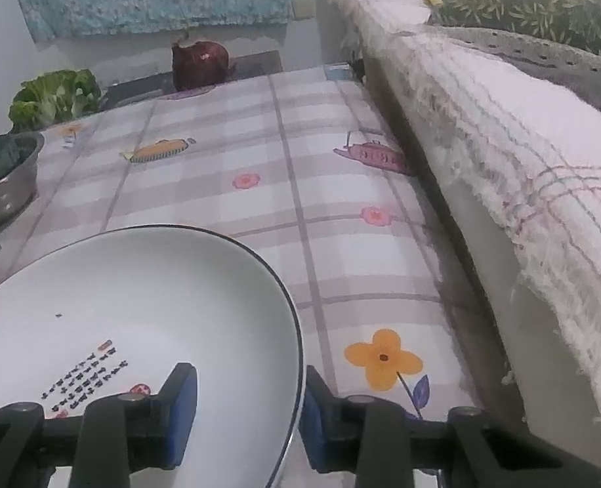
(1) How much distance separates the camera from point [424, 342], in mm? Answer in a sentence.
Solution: From the viewpoint of this photo, point [424, 342] is 231mm away.
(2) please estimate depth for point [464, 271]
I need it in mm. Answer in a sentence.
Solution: From the lens, point [464, 271] is about 291mm away.
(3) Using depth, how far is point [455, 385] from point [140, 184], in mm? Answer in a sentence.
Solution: As the crow flies, point [455, 385] to point [140, 184] is 304mm.
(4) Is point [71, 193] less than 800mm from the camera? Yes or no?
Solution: yes
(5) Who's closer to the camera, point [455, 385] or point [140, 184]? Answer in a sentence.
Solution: In the depth comparison of point [455, 385] and point [140, 184], the closer one is point [455, 385].
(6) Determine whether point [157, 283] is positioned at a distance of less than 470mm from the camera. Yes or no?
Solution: yes
